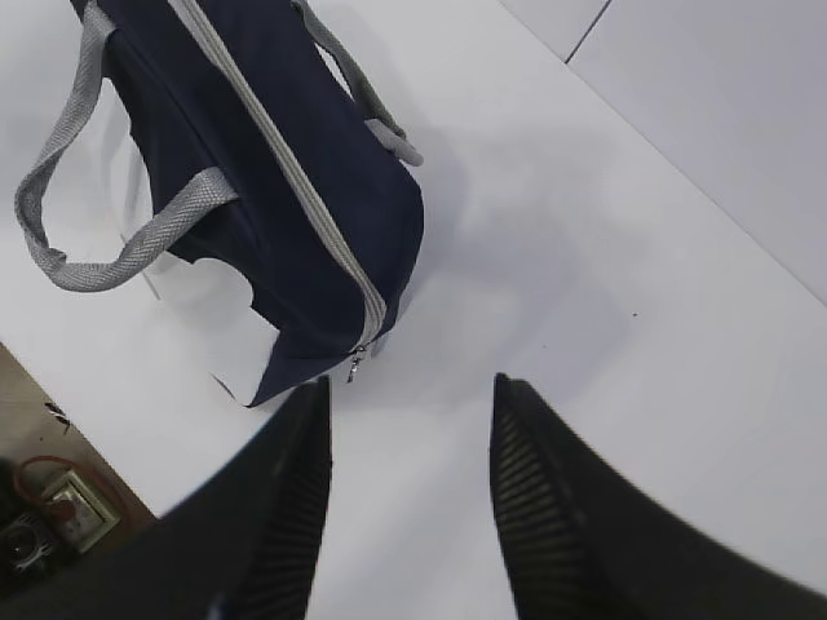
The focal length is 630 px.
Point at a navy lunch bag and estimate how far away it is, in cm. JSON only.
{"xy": [278, 181], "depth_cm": 33.4}
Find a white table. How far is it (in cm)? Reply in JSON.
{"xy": [607, 258], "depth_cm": 61.7}
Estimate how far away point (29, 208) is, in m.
0.372
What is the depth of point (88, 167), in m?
0.507
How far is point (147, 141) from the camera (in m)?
0.373
